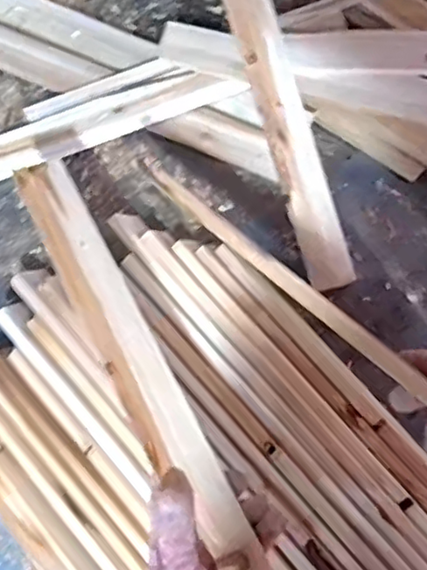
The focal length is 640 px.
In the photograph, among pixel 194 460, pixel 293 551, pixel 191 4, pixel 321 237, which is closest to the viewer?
pixel 194 460

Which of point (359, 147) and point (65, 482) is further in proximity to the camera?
point (359, 147)

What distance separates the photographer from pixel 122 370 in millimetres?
548

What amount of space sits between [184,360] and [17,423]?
0.182m

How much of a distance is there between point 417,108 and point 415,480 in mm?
392

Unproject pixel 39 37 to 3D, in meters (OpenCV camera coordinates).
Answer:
(-0.219, -0.312, 0.796)

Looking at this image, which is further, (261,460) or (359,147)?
(359,147)

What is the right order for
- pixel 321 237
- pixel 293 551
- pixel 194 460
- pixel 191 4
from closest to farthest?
pixel 194 460
pixel 293 551
pixel 321 237
pixel 191 4

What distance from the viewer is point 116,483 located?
63.4cm

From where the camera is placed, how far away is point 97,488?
0.633m

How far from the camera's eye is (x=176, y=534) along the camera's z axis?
1.552ft

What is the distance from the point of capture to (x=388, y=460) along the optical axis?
623mm

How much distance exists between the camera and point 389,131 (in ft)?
2.354

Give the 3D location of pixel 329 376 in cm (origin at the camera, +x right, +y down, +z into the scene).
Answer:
(11.8, 9.2, 64.8)

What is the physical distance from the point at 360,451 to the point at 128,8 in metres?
0.619

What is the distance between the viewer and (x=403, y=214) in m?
0.734

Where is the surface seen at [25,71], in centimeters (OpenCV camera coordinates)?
(-23.4, -26.7, 78.8)

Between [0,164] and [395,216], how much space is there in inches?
18.42

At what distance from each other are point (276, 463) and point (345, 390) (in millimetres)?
100

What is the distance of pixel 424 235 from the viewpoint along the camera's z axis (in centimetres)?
72.8

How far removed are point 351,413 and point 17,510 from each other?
350 millimetres

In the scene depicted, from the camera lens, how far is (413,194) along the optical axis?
2.440 feet

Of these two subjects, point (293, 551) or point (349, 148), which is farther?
point (349, 148)
